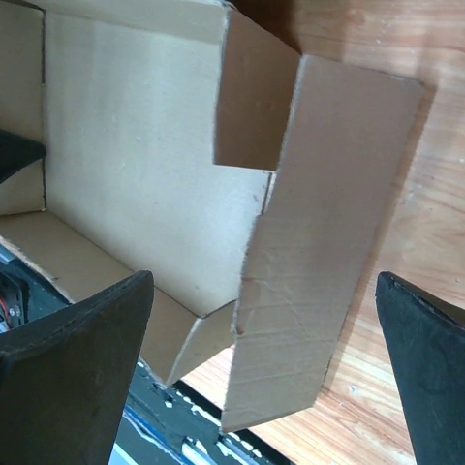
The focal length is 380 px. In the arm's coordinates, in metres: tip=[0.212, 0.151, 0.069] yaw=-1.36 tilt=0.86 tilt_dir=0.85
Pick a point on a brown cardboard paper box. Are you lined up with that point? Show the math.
Brown cardboard paper box: at (169, 107)
Going straight down, the gripper lands at: (257, 276)
Gap right in the picture ≈ -0.114 m
Gap up in the picture ≈ 0.077 m
Picture right, in the arm's axes = (cos(yaw), sin(yaw)) = (cos(-1.36), sin(-1.36)) = (0.209, -0.978)
Picture up, in the arm's axes = (-sin(yaw), cos(yaw)) = (0.978, 0.209)
Move = gap right * picture right + gap up * picture up = -0.114 * (0.209, -0.978) + 0.077 * (0.978, 0.209) = (0.051, 0.128) m
Target = tip + move = (0.212, 0.151) + (0.051, 0.128) = (0.263, 0.279) m
Distance to move = sqrt(0.051^2 + 0.128^2) = 0.138 m
Lined up (within 0.02 m)? 0.138 >= 0.02, so no
